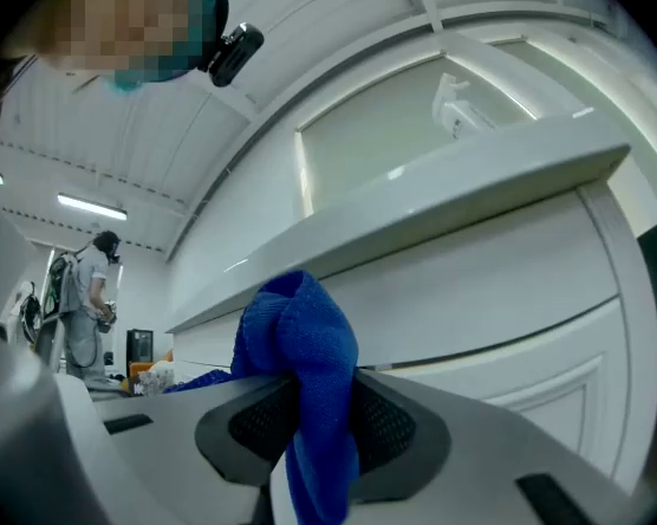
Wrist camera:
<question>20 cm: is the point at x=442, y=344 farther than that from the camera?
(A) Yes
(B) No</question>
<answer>(B)</answer>
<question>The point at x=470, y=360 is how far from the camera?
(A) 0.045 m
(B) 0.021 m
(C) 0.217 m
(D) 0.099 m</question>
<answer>(D)</answer>
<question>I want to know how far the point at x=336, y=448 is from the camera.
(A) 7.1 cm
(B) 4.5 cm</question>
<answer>(A)</answer>
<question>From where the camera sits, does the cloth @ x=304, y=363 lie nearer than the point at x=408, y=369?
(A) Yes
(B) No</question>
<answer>(A)</answer>
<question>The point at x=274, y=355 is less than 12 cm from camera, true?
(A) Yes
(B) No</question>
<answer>(A)</answer>
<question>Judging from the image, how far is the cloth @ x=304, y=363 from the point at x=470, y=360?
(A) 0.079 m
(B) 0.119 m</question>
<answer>(B)</answer>
